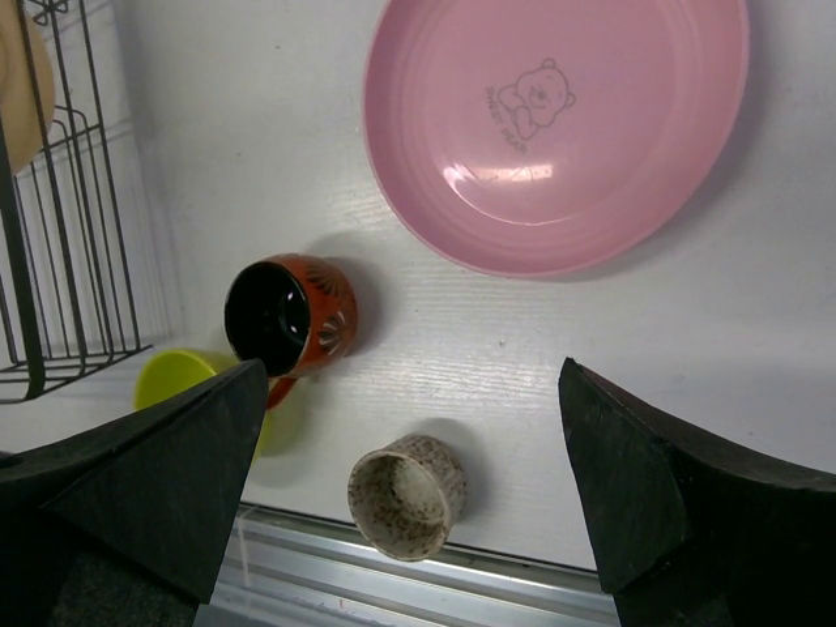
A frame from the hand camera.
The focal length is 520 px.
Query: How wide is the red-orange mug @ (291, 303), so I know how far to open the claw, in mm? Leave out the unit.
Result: 89
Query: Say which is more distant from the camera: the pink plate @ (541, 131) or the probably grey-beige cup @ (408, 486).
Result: probably grey-beige cup
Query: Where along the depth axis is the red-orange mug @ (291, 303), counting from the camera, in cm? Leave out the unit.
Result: 36.6
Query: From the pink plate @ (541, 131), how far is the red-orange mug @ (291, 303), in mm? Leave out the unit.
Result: 203
